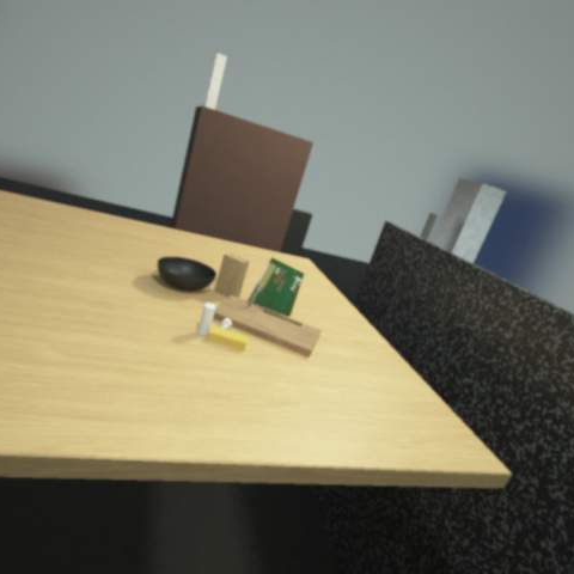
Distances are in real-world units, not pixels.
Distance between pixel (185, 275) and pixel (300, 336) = 30.9 centimeters
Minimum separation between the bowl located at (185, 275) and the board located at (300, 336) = 4.7 centimeters
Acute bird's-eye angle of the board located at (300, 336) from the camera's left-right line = 15 deg
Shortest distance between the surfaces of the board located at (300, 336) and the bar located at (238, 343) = 4.5 centimeters
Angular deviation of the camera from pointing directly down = 72 deg
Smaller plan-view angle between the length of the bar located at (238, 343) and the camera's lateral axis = 3 deg
